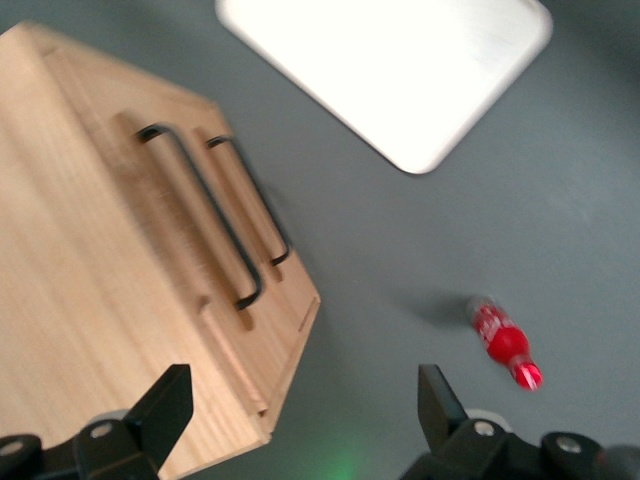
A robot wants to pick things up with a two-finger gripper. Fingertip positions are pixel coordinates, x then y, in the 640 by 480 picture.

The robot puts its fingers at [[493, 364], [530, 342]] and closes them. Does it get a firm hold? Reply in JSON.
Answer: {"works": false, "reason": "slips"}

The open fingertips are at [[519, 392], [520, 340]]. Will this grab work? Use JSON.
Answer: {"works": true}

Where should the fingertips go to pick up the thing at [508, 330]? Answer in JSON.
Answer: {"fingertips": [[500, 374], [538, 352]]}

